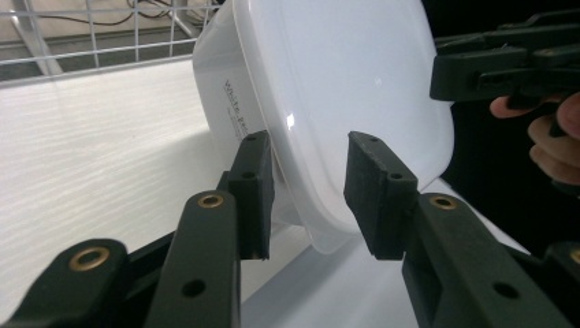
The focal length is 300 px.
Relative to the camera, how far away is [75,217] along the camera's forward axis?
30.7 cm

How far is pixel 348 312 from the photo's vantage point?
352 millimetres

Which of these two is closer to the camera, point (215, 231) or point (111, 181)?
point (215, 231)

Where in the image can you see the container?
[342,89]

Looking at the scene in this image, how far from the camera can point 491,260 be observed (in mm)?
57

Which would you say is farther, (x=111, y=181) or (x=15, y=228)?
(x=111, y=181)

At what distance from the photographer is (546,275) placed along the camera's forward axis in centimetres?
6.3

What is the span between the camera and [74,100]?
0.405 metres

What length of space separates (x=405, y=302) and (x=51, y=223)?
1.379ft

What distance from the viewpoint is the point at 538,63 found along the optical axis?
143 mm

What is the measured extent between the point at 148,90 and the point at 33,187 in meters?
0.212

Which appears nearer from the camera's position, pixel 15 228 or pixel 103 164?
pixel 15 228

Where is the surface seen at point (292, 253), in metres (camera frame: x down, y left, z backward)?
(0.109, -0.004, -0.358)

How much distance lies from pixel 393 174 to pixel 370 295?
0.344 metres

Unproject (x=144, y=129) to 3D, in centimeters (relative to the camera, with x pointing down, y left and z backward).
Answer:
(-4.8, 20.2, -41.3)

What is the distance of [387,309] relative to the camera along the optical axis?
0.372 metres

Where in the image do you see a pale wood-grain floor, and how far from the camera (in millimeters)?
(88,152), 361 millimeters

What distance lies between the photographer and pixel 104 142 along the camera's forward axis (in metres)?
0.378

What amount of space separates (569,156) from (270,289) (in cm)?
29.4
